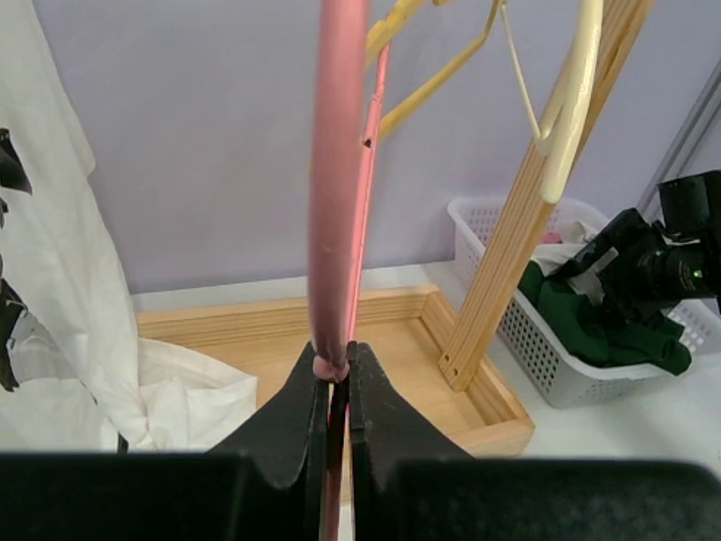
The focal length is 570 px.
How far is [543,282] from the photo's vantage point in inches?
25.93

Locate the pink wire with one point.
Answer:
(342,148)

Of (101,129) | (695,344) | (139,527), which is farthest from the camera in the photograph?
(695,344)

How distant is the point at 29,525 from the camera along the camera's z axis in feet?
0.102

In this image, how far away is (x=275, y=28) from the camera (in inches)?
22.30

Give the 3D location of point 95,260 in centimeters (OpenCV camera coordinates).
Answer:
(-24.5, -0.9, 52.3)

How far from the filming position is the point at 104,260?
533mm

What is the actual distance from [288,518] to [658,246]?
605mm

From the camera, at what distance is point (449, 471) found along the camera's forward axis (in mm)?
34

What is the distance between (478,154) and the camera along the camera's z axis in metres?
0.784

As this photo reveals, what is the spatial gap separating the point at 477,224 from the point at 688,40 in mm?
387

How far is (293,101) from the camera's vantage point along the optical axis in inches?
24.52

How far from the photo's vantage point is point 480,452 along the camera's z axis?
0.563m

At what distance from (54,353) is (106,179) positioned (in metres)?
0.258

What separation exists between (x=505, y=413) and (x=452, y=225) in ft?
1.084

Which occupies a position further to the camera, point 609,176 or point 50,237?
point 609,176

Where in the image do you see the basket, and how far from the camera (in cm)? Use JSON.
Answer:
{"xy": [552, 361], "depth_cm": 65.5}

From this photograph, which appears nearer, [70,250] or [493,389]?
[70,250]

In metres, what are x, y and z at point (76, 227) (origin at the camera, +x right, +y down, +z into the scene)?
(-0.247, -0.038, 0.491)
